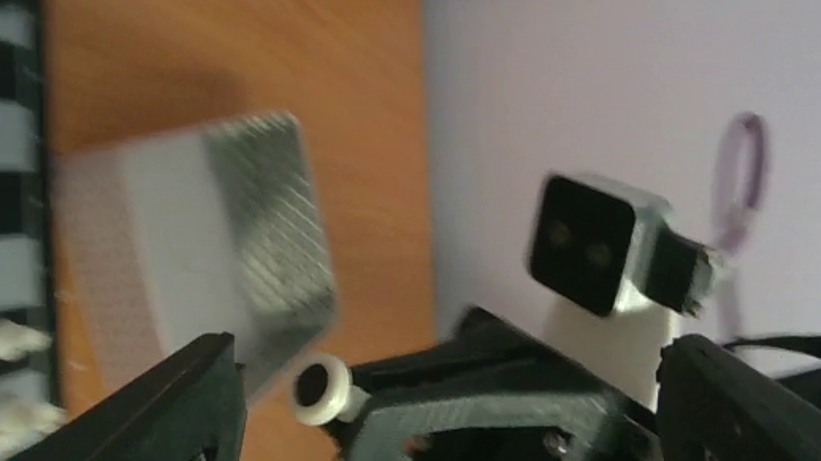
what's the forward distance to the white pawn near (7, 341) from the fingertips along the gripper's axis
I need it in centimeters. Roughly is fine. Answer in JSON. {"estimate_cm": 14}
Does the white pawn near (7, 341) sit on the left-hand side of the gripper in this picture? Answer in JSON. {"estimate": true}
